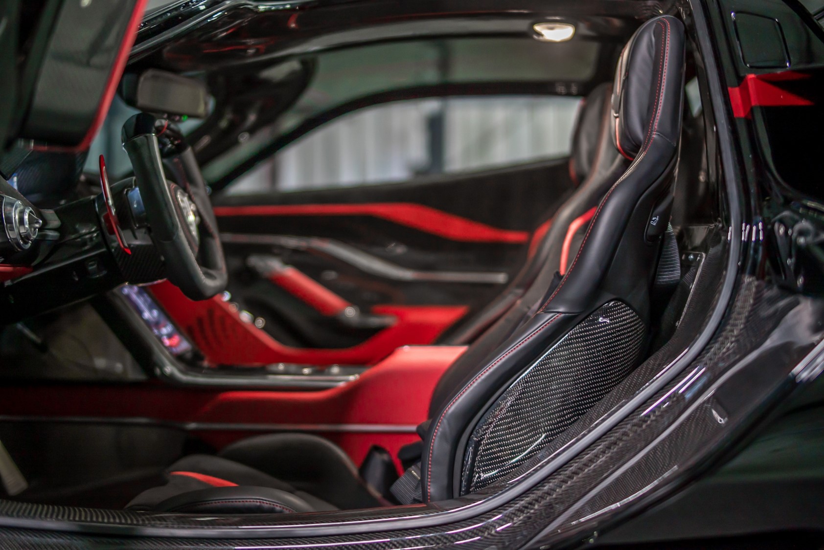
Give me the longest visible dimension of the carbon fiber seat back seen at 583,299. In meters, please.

about 0.800 meters

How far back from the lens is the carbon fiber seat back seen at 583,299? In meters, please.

about 1.151 meters

